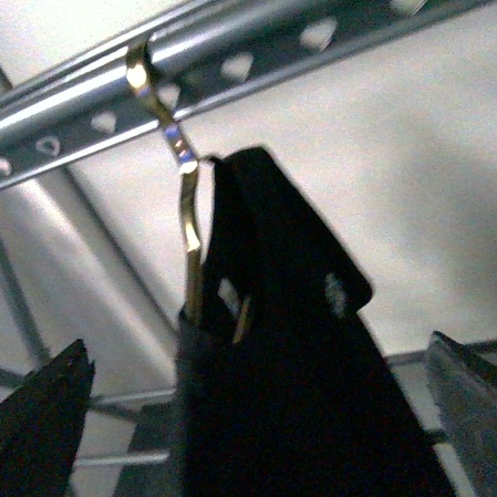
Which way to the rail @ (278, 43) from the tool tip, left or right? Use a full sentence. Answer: With the gripper as reference, the rail @ (278, 43) sits to the right.
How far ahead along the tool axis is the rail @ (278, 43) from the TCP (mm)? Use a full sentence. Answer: The remaining forward travel before the fingers are even with the rail @ (278, 43) is 215 mm.
